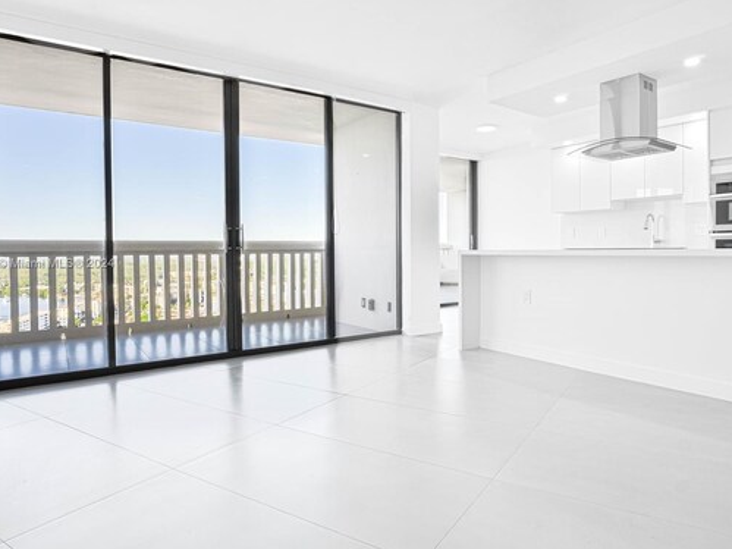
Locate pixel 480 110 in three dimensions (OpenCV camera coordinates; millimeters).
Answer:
(1308, -1864, 5296)

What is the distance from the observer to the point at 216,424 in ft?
8.45

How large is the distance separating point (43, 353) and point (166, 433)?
2.11 m

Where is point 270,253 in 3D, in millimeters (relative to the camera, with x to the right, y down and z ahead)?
(-960, -221, 4913)

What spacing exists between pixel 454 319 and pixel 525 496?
467 centimetres

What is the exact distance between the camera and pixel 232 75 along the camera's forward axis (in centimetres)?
407

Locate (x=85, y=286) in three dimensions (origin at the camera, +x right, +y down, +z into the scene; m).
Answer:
(-2.16, 0.09, 3.84)

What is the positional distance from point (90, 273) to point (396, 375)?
2.45 m

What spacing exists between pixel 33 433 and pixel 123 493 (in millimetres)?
1014

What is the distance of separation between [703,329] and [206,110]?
4.15 m

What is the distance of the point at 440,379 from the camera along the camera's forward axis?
11.1ft

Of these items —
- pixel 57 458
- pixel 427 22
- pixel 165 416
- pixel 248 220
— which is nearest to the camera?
pixel 57 458

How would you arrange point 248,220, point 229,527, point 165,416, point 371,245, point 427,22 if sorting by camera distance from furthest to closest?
point 371,245 → point 248,220 → point 427,22 → point 165,416 → point 229,527

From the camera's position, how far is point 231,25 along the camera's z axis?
3.39 m

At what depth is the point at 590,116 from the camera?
5465 mm

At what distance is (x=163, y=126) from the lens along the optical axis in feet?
13.2

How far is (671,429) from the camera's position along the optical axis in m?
2.34

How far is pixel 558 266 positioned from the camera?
12.4 feet

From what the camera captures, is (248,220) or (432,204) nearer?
(248,220)

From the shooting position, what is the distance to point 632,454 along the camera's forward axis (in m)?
2.05

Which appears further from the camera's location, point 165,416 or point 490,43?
point 490,43

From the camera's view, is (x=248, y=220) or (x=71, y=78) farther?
(x=248, y=220)

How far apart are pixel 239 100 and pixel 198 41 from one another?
0.66 m
